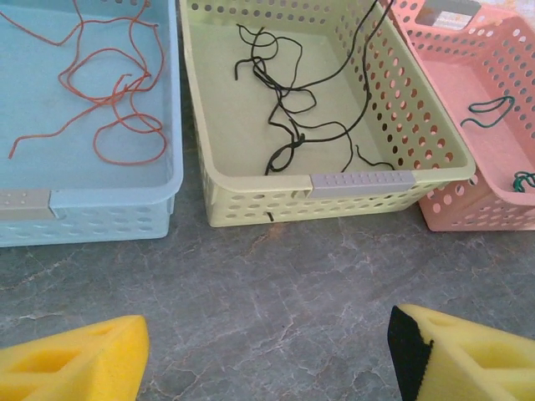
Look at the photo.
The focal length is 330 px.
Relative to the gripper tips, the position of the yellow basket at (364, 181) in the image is higher.
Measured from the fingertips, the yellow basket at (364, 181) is 15 cm away.
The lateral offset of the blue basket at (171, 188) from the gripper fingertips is 5 cm left.
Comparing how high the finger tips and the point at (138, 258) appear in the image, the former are lower.
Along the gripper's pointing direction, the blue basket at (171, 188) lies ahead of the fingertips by 10 cm.
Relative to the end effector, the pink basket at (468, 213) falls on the right.
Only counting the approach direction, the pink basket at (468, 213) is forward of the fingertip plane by 18 cm.
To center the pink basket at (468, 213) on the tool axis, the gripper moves 17 cm right and 6 cm down.
